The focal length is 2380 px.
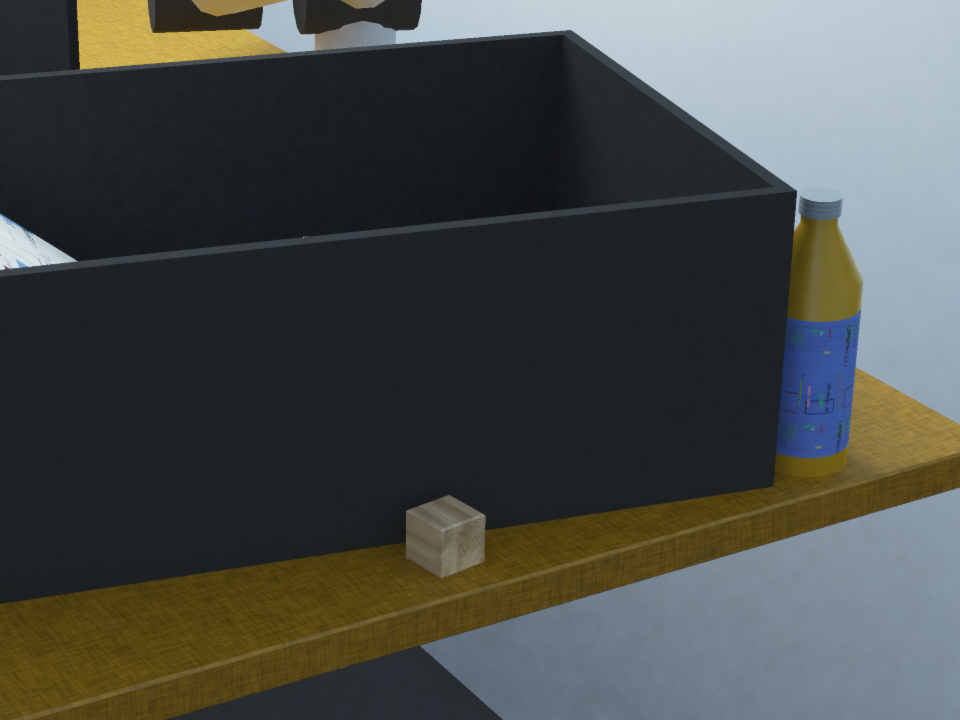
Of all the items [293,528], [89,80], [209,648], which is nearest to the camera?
[209,648]

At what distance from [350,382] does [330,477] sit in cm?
6.7

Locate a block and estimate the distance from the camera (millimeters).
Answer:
(445,536), 1522 millimeters

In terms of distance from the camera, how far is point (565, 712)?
2.810 meters

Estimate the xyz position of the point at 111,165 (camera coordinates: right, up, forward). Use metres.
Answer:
(-0.282, 0.149, 1.818)

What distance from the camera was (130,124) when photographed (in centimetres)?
181.0

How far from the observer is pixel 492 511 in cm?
159.3

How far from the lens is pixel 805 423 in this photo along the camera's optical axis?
166.5cm

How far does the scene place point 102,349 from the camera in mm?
1449

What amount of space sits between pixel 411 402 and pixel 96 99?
0.419 metres

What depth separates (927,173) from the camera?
207.2 centimetres

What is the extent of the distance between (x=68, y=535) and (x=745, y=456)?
0.472 metres

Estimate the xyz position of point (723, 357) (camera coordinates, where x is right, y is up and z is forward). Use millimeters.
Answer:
(165, 2, 1609)

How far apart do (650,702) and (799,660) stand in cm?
30.2

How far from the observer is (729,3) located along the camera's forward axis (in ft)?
7.440

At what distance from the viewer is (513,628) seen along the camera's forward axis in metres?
2.880

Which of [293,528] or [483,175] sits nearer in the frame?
[293,528]

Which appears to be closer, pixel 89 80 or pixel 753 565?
pixel 89 80
